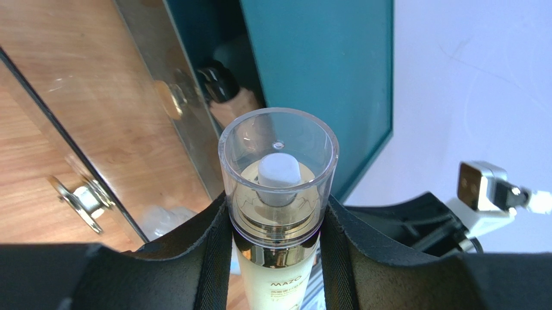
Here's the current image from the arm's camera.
Q1. Printing this photo line by line beginning at the top, would the bottle seen at (278, 161) start printing later than the black cap seen at (228, 94)? Answer in JSON.
A1. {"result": "yes"}

Q2. If the next step is backing off from the black cap seen at (228, 94), which way, left or right in the camera image, should the gripper head? Answer in JSON.
A2. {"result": "right"}

